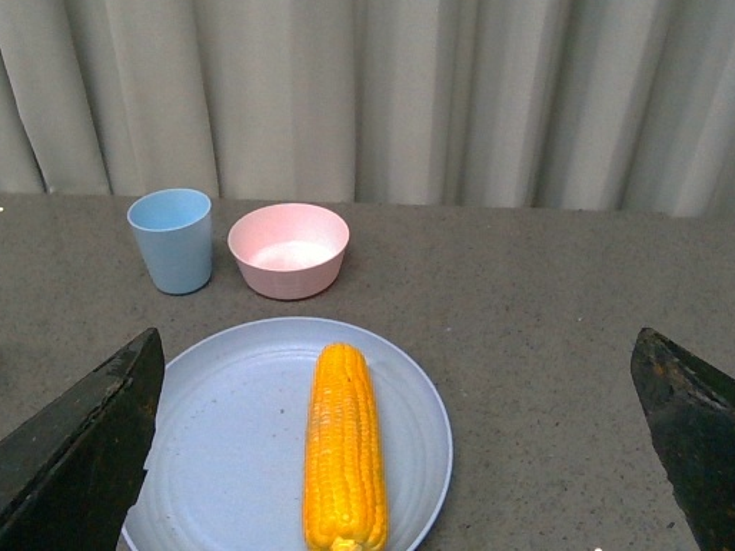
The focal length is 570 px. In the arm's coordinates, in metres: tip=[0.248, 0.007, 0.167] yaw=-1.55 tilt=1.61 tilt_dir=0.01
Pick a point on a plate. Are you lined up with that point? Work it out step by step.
Plate: at (222, 485)
Going straight down, the gripper lands: below the picture
Offset right in the picture: about -0.093 m
Offset up in the picture: about 0.169 m
Picture right, in the arm's axes = (cos(yaw), sin(yaw)) = (cos(-1.55), sin(-1.55)) = (0.021, -1.000)
Picture up, in the arm's axes = (-sin(yaw), cos(yaw)) = (1.000, 0.021)
Move = offset right * picture right + offset up * picture up = -0.093 * (0.021, -1.000) + 0.169 * (1.000, 0.021) = (0.167, 0.097) m
Target = tip + move = (0.248, 0.007) + (0.167, 0.097) = (0.415, 0.104) m
Length of the move = sqrt(0.167^2 + 0.097^2) = 0.193 m
Lined up (within 0.02 m)? 0.193 >= 0.02, so no
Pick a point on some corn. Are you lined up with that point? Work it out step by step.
Corn: at (346, 515)
Going straight down, the gripper lands: below the picture
Offset right in the picture: about -0.009 m
Offset up in the picture: about 0.121 m
Picture right, in the arm's axes = (cos(yaw), sin(yaw)) = (cos(-1.55), sin(-1.55)) = (0.021, -1.000)
Picture up, in the arm's axes = (-sin(yaw), cos(yaw)) = (1.000, 0.021)
Move = offset right * picture right + offset up * picture up = -0.009 * (0.021, -1.000) + 0.121 * (1.000, 0.021) = (0.121, 0.012) m
Target = tip + move = (0.248, 0.007) + (0.121, 0.012) = (0.369, 0.019) m
Length of the move = sqrt(0.121^2 + 0.012^2) = 0.122 m
Lined up (within 0.02 m)? 0.122 >= 0.02, so no
